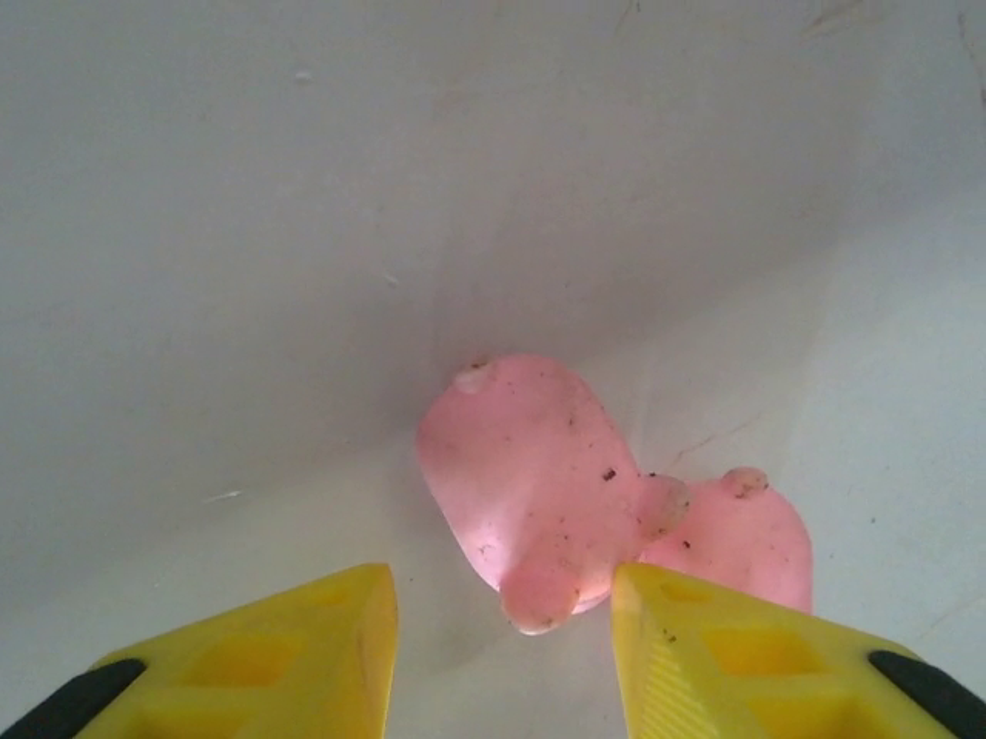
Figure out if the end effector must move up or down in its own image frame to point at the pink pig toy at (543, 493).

Going by the hand-eye camera, the hand must shift toward the pink pig toy at (543, 493) up.

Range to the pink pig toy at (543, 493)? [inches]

The z-distance from the camera to the pink pig toy at (543, 493) is 3.5 inches.

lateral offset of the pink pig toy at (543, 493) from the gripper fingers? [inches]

The side-to-side move that centers the gripper on the pink pig toy at (543, 493) is 0.2 inches right.

